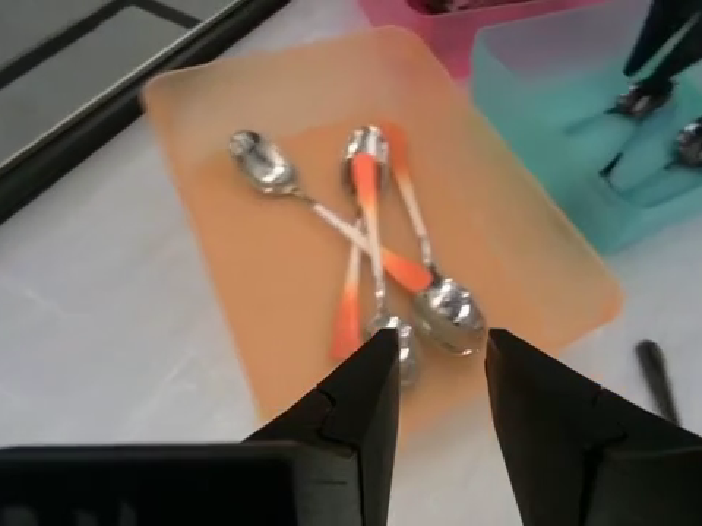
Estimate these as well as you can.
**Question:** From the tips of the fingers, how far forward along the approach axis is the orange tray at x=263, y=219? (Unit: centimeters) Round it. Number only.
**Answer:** 21

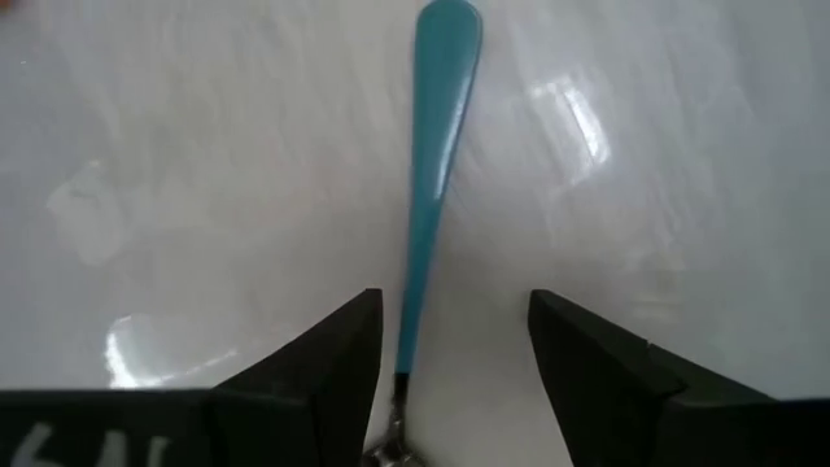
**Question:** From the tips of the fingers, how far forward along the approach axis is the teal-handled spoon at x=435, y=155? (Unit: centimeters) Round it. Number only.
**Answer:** 2

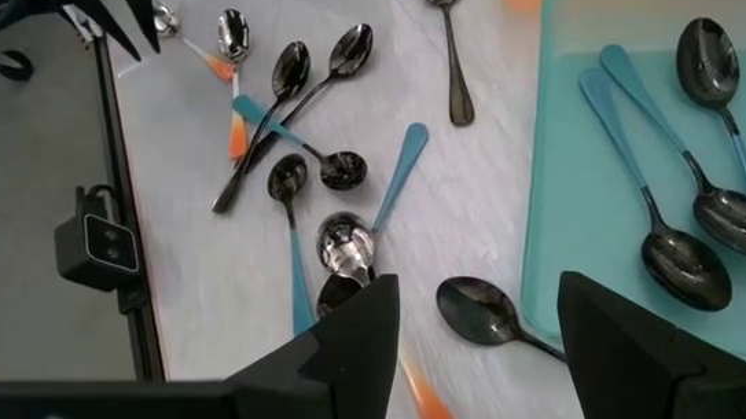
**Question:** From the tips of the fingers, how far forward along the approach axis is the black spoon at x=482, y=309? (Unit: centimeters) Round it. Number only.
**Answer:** 14

